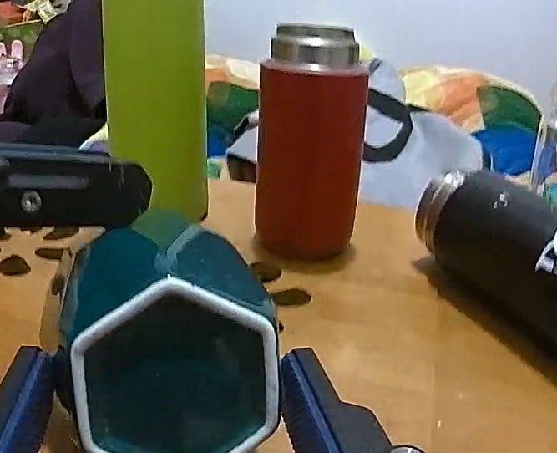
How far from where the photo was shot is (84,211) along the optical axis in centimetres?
12.7

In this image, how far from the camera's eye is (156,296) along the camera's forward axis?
9.6cm

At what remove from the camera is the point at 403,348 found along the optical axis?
9.12 inches

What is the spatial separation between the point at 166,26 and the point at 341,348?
19.7 cm

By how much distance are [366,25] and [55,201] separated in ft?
5.788

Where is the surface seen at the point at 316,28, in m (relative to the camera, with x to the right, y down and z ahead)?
(0.024, -0.106, 0.267)

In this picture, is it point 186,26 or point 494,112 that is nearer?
point 186,26

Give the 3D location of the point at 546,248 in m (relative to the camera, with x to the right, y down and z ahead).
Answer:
(0.129, 0.010, 0.222)

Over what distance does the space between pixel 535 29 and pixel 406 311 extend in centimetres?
170.1

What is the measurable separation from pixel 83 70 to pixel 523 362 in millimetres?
960

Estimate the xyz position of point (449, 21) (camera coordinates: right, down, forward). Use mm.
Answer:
(619, -689, 1619)

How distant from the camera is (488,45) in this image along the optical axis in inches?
63.76

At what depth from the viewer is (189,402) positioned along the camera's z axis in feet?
0.330

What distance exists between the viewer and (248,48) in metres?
1.835

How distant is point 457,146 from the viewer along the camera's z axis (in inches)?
22.57

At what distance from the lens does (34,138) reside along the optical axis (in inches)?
31.38

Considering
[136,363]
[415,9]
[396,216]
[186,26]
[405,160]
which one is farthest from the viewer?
[415,9]

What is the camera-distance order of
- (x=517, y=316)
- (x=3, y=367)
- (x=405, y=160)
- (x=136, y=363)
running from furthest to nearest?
(x=405, y=160) > (x=517, y=316) > (x=3, y=367) > (x=136, y=363)

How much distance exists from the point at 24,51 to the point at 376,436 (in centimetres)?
132.7

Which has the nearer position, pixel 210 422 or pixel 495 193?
pixel 210 422

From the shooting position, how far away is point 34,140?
79.3 cm

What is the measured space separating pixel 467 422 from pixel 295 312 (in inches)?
3.97

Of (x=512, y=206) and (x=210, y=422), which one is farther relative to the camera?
(x=512, y=206)
